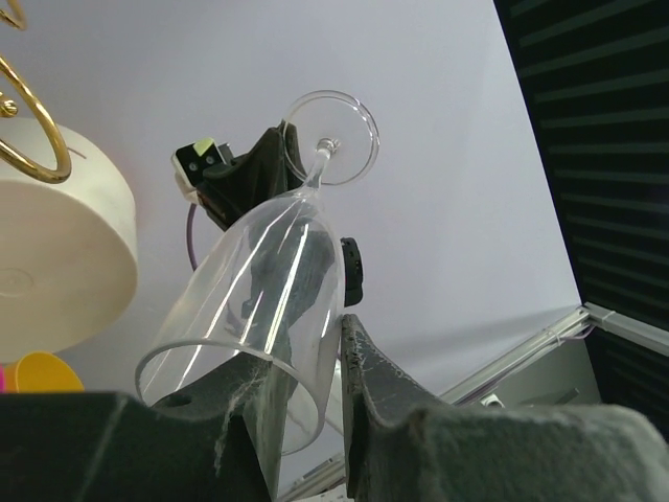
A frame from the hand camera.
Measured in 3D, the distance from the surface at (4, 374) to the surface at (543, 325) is 89.4 cm.
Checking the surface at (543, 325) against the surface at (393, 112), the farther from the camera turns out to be the surface at (543, 325).
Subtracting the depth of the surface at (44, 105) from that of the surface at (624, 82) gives 118.3 cm.
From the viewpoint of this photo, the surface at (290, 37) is 62.7 cm away.
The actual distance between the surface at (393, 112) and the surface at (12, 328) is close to 60.9 cm.
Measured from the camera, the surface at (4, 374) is 31.8 cm away.
